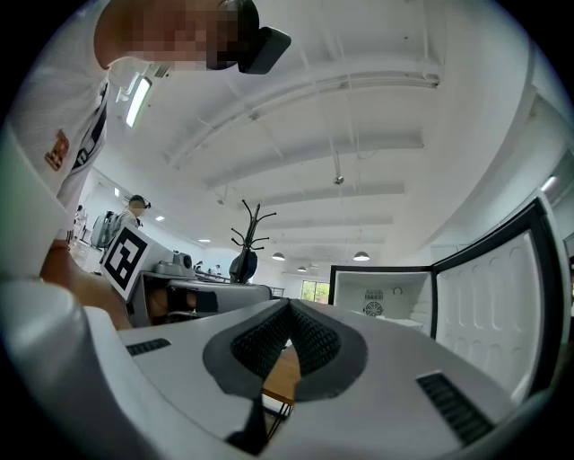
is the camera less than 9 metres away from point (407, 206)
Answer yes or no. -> Yes
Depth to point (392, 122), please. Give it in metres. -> 1.97 metres, roughly.
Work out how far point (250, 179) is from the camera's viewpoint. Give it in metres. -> That's 4.27 metres.
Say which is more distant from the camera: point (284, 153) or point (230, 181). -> Point (230, 181), I'd say.
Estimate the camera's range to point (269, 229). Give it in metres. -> Roughly 6.94 metres from the viewpoint.
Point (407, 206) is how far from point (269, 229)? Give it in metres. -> It's about 6.12 metres.
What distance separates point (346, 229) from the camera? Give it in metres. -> It's 5.74 metres away.
